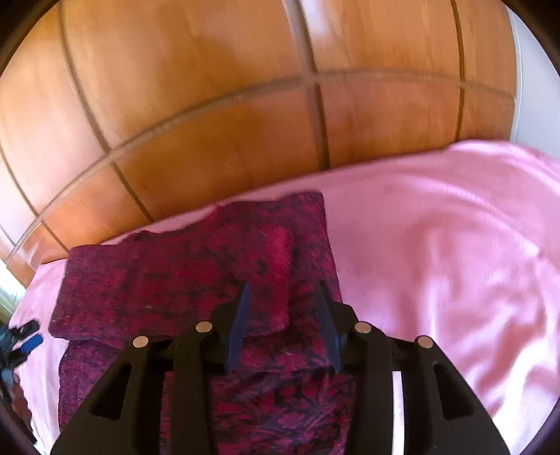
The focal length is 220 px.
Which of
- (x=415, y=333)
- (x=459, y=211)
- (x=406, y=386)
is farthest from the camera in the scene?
(x=459, y=211)

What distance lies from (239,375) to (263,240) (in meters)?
0.111

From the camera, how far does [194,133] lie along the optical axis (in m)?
0.339

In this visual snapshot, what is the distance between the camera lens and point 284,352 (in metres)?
0.126

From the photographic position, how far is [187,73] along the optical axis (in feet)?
0.843

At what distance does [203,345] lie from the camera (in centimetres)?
6.9

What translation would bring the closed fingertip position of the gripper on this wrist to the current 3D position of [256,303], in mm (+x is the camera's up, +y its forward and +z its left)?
(-13, 17, 18)

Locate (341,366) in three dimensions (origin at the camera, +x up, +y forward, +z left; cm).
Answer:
(-4.8, 6.6, -2.2)

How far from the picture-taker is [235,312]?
0.091 m

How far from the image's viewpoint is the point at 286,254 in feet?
0.577

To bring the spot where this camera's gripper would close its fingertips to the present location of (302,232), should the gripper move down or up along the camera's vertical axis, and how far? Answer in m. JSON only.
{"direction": "up", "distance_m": 0.037}

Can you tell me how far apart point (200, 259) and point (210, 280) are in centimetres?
2.9

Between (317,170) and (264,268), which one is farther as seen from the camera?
(317,170)

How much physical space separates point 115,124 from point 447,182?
0.594 meters

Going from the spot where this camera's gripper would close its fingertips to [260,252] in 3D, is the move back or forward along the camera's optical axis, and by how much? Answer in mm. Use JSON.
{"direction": "forward", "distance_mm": 46}

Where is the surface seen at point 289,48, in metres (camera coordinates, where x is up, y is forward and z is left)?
(0.306, 0.260, -0.015)

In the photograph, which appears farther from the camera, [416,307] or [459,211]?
[459,211]

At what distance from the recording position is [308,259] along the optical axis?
18.0 cm

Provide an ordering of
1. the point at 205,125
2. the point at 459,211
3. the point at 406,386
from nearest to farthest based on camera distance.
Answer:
the point at 406,386 → the point at 459,211 → the point at 205,125

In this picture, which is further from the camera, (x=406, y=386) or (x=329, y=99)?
(x=329, y=99)

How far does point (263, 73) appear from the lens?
0.288 m

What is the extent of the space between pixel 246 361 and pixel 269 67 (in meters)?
0.393

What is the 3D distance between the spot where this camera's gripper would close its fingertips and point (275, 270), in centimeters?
3.6

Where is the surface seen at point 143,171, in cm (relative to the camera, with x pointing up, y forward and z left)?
(12.4, 35.9, 27.6)

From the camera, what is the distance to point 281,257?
0.562ft

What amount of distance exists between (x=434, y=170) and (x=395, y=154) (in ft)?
0.456

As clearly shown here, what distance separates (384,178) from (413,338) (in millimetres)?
257
